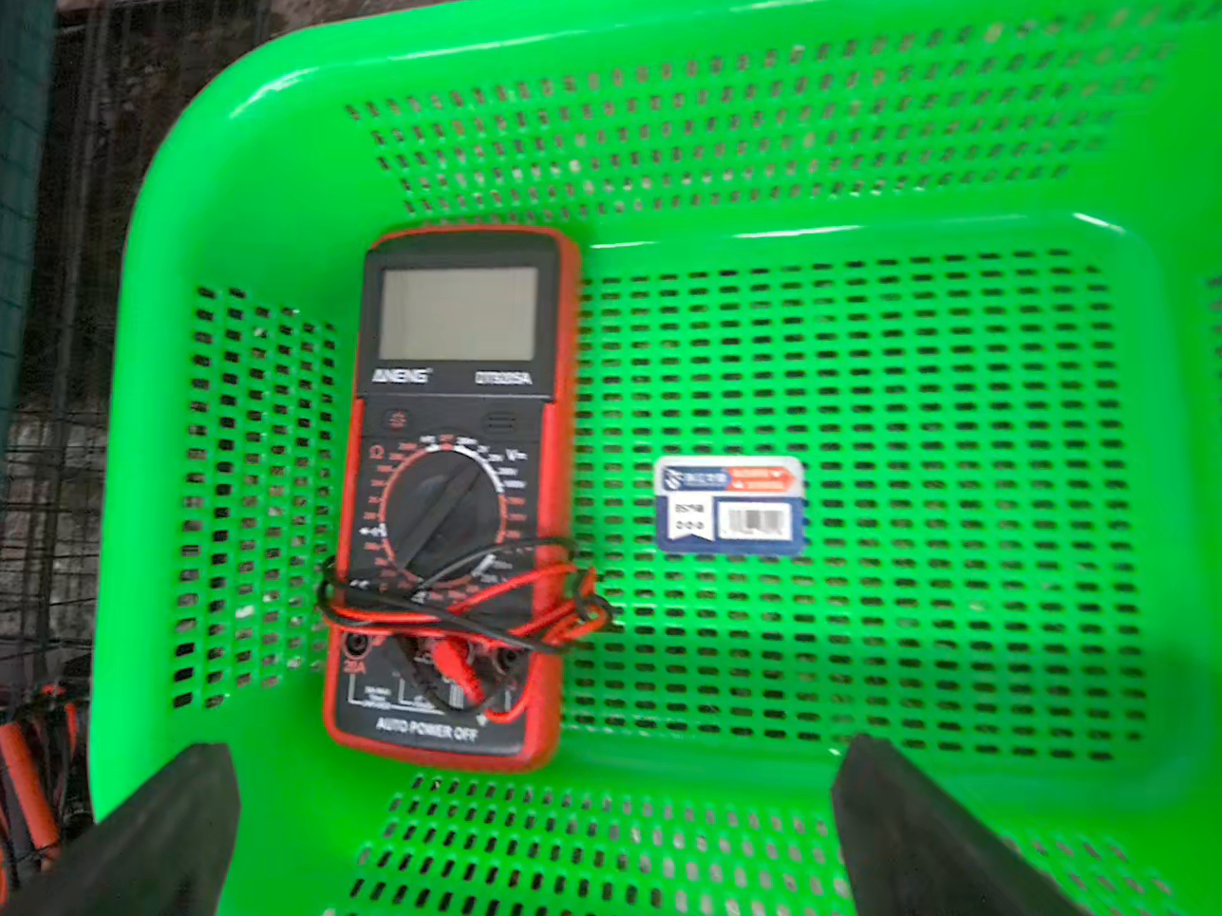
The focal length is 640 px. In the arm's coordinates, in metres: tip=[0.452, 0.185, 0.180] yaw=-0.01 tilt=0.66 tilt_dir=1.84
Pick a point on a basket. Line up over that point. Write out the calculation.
Basket: pixel (958, 535)
Spot straight below the gripper: (620, 630)
Gap right in the image: about 0.122 m
Gap up in the image: about 0.035 m
Image right, in the arm's axes = (cos(yaw), sin(yaw)) = (cos(-0.01), sin(-0.01)) = (1.000, -0.010)
Image up, in the arm's axes = (-sin(yaw), cos(yaw)) = (0.010, 1.000)
Move = gap right * image right + gap up * image up = 0.122 * (1.000, -0.010) + 0.035 * (0.010, 1.000) = (0.122, 0.034) m
New position = tip + move = (0.452, 0.185) + (0.122, 0.034) = (0.574, 0.219) m
Distance to move = sqrt(0.122^2 + 0.034^2) = 0.127 m
Lined up already (within 0.02 m)? 0.127 >= 0.02, so no
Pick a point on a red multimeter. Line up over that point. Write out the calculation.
Red multimeter: pixel (459, 497)
Spot straight below the gripper: (620, 630)
Gap right in the image: about -0.053 m
Gap up in the image: about 0.045 m
Image right, in the arm's axes = (cos(yaw), sin(yaw)) = (cos(-0.01), sin(-0.01)) = (1.000, -0.010)
Image up, in the arm's axes = (-sin(yaw), cos(yaw)) = (0.010, 1.000)
Move = gap right * image right + gap up * image up = -0.053 * (1.000, -0.010) + 0.045 * (0.010, 1.000) = (-0.053, 0.046) m
New position = tip + move = (0.452, 0.185) + (-0.053, 0.046) = (0.399, 0.231) m
Distance to move = sqrt((-0.053)^2 + 0.046^2) = 0.070 m
Lined up already (within 0.02 m)? 0.070 >= 0.02, so no
